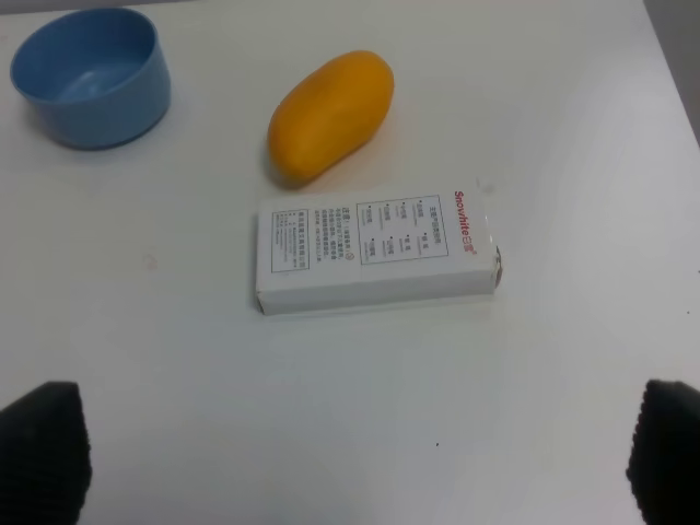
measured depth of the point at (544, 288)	41.8 cm
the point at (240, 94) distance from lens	55.1 cm
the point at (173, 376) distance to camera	40.6 cm
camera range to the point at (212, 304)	43.4 cm
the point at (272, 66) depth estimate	56.8 cm
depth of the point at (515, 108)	51.2 cm
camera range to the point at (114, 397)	40.1 cm
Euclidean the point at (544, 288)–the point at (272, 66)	30.4 cm
